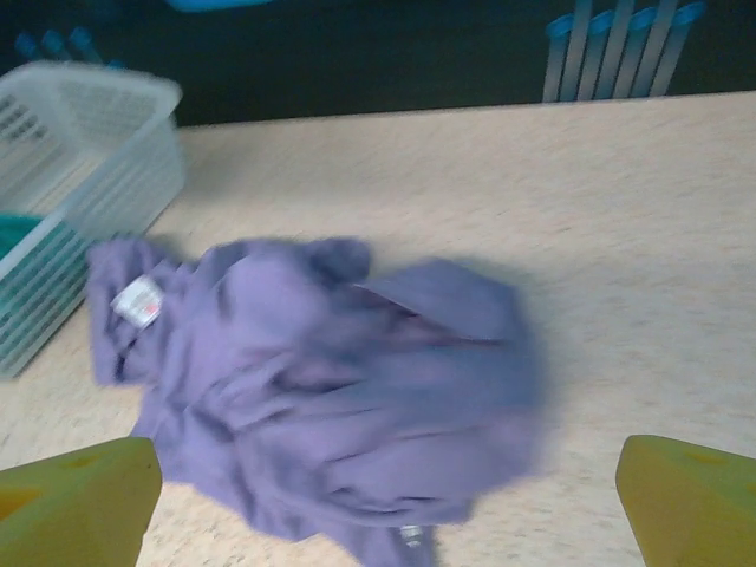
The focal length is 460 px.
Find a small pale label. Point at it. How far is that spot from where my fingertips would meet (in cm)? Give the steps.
Where the fingertips would meet: pixel (386, 460), depth ~ 9.3 cm
Small pale label: pixel (137, 304), depth ~ 38.2 cm
Forward = object depth - fingertip depth = 38.2 - 9.3 = 28.9 cm
Right of the fingertips ~ -20.2 cm
Down from the fingertips ~ -2.1 cm
Straight-line distance = sqrt(forward**2 + right**2 + down**2) = sqrt(28.9**2 + (-20.2)**2 + (-2.1)**2) = 35.3 cm
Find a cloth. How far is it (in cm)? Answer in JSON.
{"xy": [334, 402], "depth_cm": 28.1}
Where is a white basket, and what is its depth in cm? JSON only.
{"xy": [85, 123], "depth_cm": 57.3}
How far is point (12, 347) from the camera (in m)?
0.395
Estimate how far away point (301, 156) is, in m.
0.528
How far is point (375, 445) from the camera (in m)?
0.282
